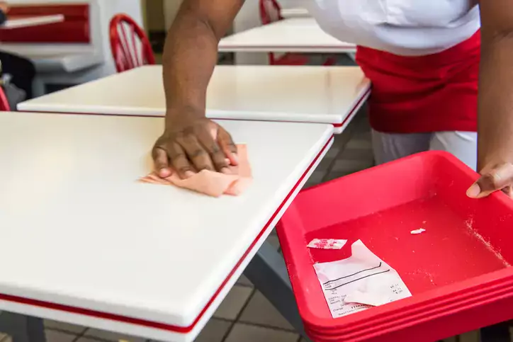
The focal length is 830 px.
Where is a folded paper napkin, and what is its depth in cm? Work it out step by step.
Location: (212, 178)
Edges: (142, 181), (251, 174)
Size in pixels = √((251 − 142)² + (181 − 174)²) = 109 px
True size ≈ 18.1 cm
Depth = focal length × true size / size in pixels = 830 × 18.1 / 109 = 137.8 cm
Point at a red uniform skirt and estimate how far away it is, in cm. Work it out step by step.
Location: (423, 89)
Edges: (370, 93), (477, 85)
Size in pixels = √((477 − 370)² + (93 − 85)²) = 107 px
True size ≈ 24.4 cm
Depth = focal length × true size / size in pixels = 830 × 24.4 / 107 = 189.3 cm
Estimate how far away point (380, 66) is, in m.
1.962
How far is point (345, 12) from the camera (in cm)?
174.8
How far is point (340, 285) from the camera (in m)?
1.438
